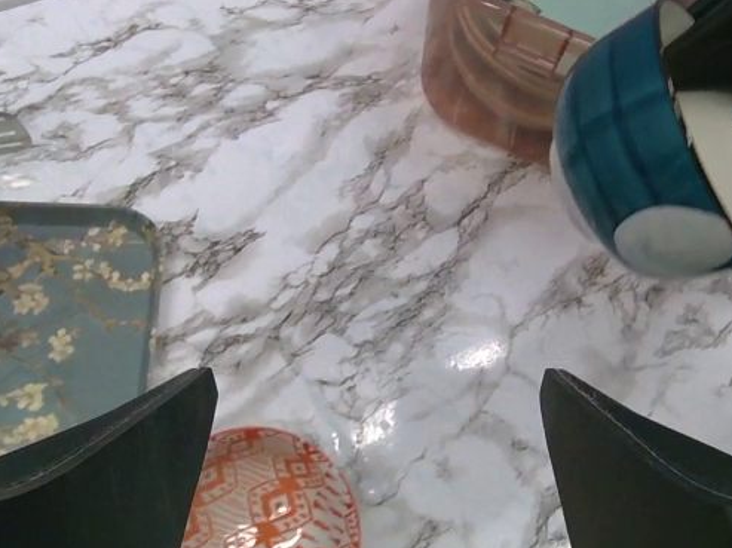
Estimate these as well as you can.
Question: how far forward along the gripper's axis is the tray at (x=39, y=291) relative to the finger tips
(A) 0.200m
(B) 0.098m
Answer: A

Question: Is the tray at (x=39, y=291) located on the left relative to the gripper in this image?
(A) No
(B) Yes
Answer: B

